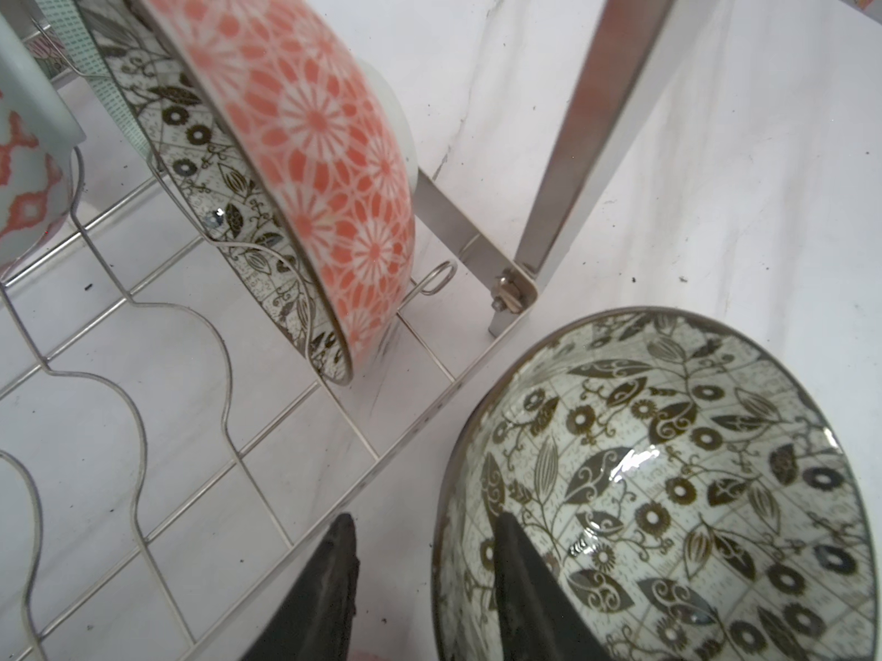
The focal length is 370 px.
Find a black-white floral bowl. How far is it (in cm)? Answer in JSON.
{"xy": [651, 445], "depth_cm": 13.0}
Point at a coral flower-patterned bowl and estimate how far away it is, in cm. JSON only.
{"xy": [278, 75], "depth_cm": 6.8}
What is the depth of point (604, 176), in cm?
8.4
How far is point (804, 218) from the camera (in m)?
0.198
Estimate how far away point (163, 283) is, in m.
0.196
